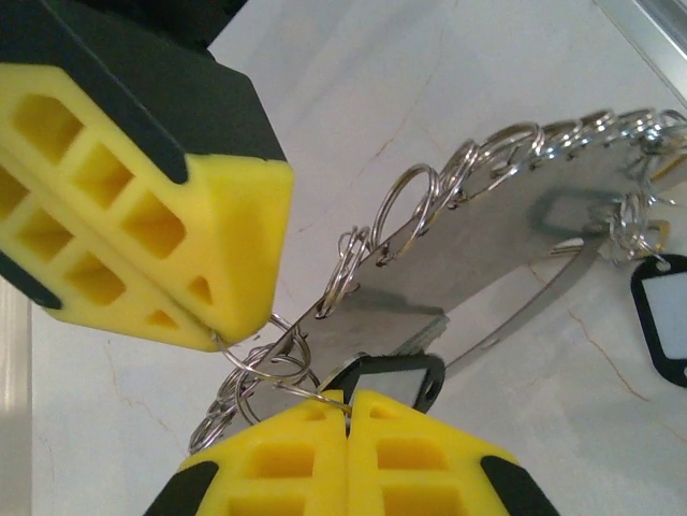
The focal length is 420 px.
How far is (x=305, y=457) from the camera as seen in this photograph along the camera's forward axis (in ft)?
0.234

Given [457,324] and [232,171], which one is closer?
[232,171]

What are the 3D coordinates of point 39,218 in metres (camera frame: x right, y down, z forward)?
(-0.059, -0.008, 0.081)

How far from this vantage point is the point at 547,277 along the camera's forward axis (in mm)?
180

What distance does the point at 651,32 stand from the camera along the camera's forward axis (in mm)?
169

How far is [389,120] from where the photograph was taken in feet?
0.807

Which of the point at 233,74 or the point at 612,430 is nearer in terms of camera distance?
the point at 233,74

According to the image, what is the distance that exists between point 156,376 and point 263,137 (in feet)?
1.089

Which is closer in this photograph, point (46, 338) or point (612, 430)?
point (612, 430)

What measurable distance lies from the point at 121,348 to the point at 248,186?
39.9 cm

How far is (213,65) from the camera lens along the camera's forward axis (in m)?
0.098

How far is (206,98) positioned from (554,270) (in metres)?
0.155

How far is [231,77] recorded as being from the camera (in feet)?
0.337

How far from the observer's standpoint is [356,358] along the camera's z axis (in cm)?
10.9

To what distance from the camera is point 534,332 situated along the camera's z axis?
0.181 m

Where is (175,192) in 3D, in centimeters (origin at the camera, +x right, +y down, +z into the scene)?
(-2.9, -1.1, 7.3)

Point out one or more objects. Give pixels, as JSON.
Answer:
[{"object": "keyring", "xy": [513, 148]}]

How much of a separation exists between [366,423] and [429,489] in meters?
0.019
